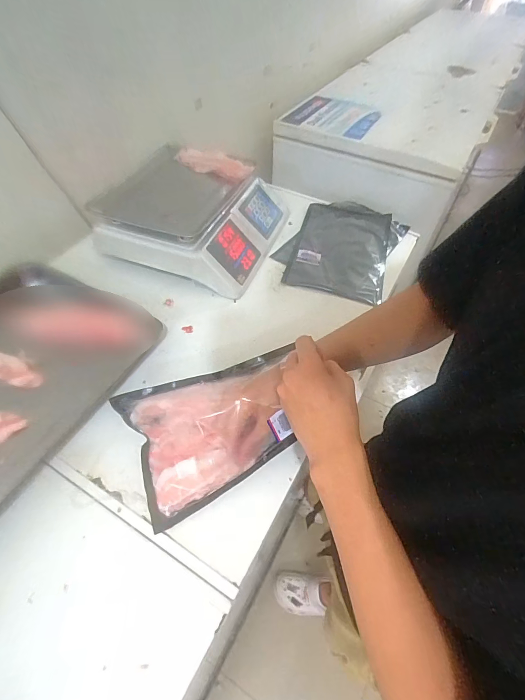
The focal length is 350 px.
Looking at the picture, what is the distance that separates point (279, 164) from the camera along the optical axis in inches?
47.14

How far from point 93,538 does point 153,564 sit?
0.082 metres

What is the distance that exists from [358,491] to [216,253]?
1.584 ft

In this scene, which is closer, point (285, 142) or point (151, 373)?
point (151, 373)

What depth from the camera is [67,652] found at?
0.367 meters

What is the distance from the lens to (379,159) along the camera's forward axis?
3.612 ft

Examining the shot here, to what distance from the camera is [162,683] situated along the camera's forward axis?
14.02 inches

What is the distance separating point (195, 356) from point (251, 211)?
0.360 m

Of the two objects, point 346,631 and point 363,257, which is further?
point 363,257

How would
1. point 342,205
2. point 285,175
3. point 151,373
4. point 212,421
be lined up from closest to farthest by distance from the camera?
point 212,421 < point 151,373 < point 342,205 < point 285,175

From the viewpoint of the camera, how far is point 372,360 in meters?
0.498

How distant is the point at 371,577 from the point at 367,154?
3.872 feet

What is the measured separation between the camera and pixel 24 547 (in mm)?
413

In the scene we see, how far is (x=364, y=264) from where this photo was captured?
752mm

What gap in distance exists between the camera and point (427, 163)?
3.491ft

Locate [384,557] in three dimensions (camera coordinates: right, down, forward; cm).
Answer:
(10.7, 18.2, 30.5)

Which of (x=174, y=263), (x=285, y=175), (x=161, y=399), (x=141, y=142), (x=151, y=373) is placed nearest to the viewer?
(x=161, y=399)

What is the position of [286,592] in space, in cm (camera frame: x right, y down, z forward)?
(8.1, 83.5, 120.0)

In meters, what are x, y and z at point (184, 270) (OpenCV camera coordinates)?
(-0.148, -0.151, 0.661)

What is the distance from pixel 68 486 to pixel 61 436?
7.5cm

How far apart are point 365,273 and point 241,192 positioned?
315 mm

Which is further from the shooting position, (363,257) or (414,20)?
(414,20)

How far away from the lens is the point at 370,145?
110.7cm
